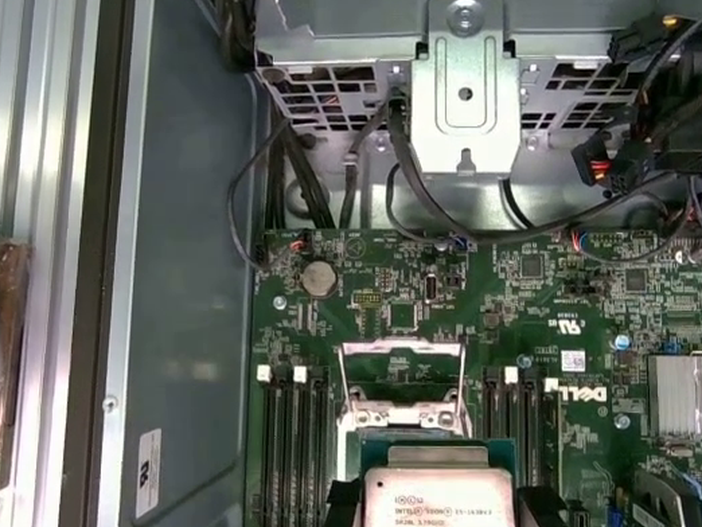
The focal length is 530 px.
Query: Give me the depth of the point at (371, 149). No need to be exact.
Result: roughly 33 cm
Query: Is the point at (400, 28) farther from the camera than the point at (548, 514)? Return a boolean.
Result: true
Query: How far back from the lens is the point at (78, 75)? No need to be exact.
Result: roughly 38 cm
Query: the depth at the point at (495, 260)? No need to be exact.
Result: roughly 30 cm
